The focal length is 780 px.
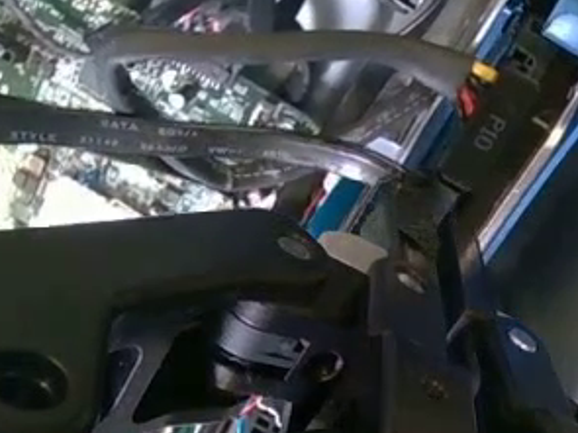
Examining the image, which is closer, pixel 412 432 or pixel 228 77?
pixel 412 432

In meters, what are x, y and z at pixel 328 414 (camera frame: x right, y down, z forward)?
(0.005, 0.026, 0.099)

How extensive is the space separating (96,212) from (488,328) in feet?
0.752

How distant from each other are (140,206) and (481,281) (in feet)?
0.694

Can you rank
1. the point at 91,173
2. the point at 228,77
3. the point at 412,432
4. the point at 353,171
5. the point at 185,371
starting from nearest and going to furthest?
the point at 412,432, the point at 185,371, the point at 353,171, the point at 228,77, the point at 91,173

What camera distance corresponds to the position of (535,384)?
0.109 m

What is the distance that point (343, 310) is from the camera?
0.364 feet

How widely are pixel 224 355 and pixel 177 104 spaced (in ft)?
0.691

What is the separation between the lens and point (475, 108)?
14.3cm

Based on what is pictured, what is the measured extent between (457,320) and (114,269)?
0.058m

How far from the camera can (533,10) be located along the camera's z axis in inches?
5.51

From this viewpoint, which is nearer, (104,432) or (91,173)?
(104,432)

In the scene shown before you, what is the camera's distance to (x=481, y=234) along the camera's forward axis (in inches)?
6.02

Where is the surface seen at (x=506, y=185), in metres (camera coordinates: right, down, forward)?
(0.043, -0.006, 0.150)

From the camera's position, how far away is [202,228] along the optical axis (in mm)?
106

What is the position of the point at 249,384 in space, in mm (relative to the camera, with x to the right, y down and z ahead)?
(-5, 23, 105)

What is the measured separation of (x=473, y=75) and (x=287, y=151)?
0.038m

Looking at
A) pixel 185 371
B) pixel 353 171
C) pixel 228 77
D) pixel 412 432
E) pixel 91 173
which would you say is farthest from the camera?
pixel 91 173

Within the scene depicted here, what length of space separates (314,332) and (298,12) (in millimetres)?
204

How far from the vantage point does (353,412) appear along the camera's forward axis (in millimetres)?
90

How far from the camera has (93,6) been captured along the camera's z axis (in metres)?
0.300

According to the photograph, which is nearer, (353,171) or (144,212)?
(353,171)

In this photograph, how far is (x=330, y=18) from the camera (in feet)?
0.953
